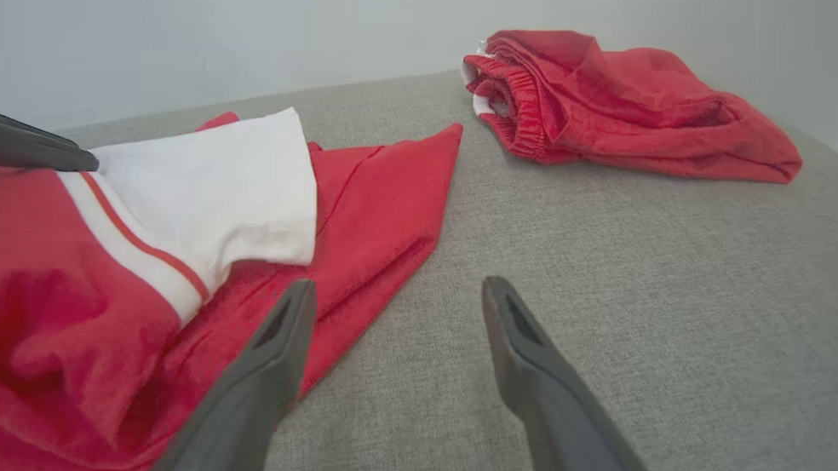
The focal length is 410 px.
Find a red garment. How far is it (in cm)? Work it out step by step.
Pixel: (577, 101)
Edge pixels: (468, 89), (765, 116)
Apparent size = sqrt((765 - 468)^2 + (116 - 89)^2) = 298 px
True size: about 16.5 cm
Depth = focal length * true size / apparent size = 410 * 16.5 / 298 = 22.7 cm
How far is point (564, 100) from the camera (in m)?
0.208
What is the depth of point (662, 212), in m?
0.201
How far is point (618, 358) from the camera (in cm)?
14.9
